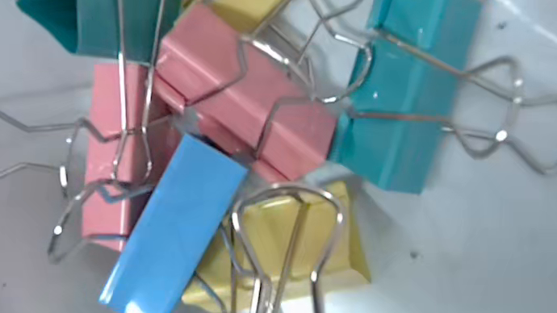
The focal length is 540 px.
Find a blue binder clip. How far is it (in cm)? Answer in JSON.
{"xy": [197, 188], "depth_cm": 14.7}
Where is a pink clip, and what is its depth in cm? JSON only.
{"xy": [197, 57], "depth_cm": 13.7}
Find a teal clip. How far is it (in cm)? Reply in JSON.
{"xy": [386, 148], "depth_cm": 13.8}
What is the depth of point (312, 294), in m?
0.152
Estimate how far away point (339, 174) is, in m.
0.158
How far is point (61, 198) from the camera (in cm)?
17.3
